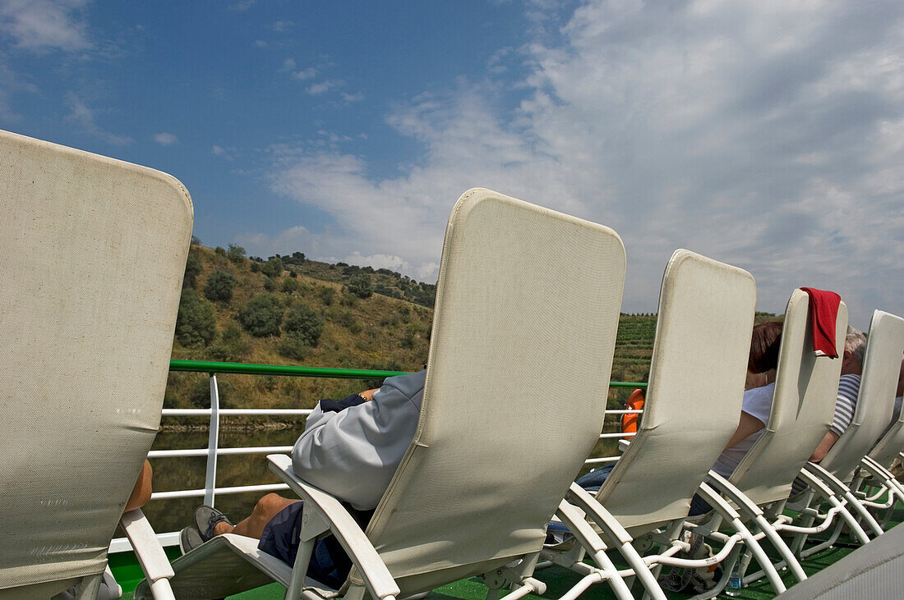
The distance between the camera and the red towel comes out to 3.82m.
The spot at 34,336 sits 2.37m from the camera.
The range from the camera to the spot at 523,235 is 2.71m.
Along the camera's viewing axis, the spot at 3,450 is 2.37m out.
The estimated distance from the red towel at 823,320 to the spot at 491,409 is 1.80m.
